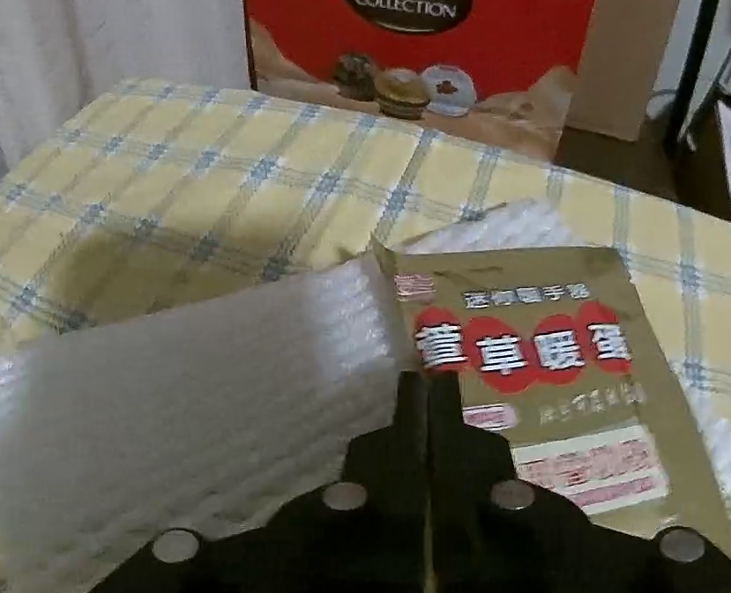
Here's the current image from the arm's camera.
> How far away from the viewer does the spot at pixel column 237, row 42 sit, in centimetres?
38.0
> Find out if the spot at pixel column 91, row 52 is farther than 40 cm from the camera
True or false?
false
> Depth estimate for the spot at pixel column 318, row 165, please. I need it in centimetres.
21.9
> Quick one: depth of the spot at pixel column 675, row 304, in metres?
0.170
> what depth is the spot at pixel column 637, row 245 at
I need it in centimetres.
18.9
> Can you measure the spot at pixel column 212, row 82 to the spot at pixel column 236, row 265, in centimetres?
25.7
